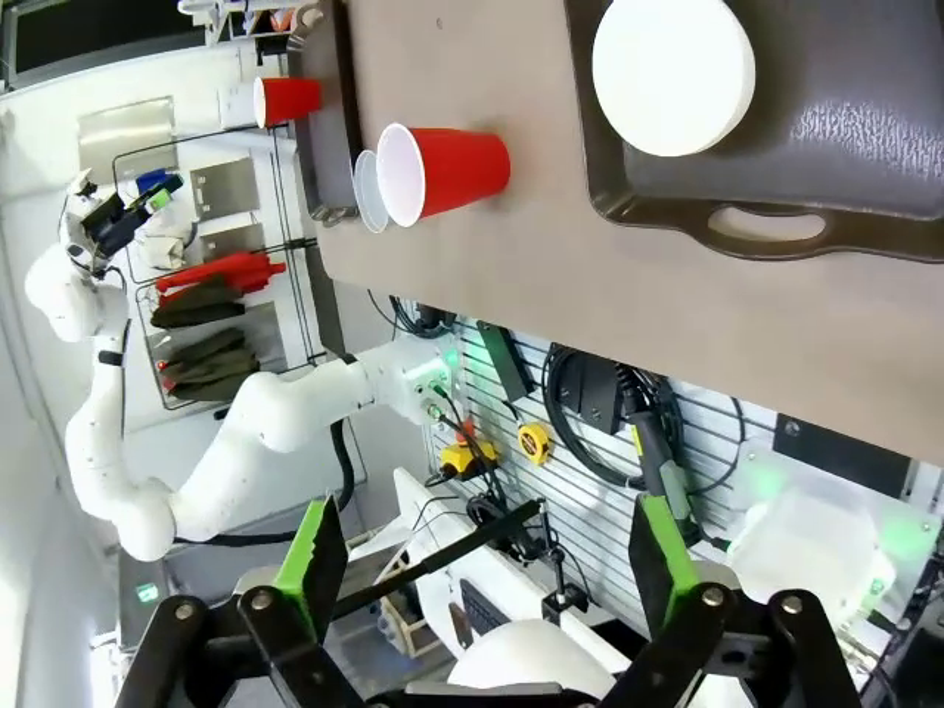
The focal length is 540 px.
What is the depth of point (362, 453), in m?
4.485
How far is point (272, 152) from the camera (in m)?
3.543
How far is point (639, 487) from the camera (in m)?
0.680
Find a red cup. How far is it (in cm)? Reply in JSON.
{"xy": [434, 170], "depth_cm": 44.2}
